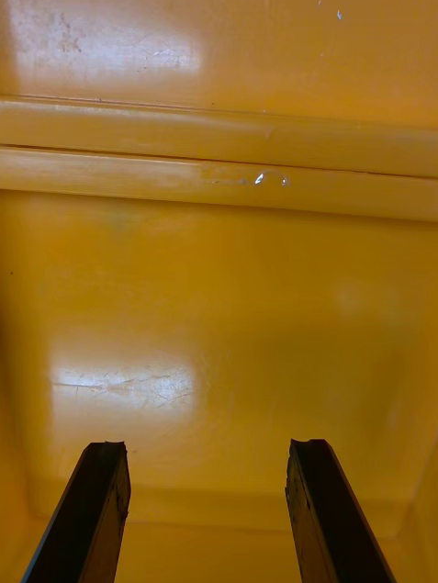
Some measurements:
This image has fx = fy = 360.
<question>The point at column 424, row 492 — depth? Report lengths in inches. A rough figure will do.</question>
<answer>11 in</answer>
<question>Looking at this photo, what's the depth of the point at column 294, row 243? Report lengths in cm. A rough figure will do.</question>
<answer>20 cm</answer>
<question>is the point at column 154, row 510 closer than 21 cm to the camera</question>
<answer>nope</answer>
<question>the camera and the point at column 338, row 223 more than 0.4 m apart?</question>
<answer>nope</answer>
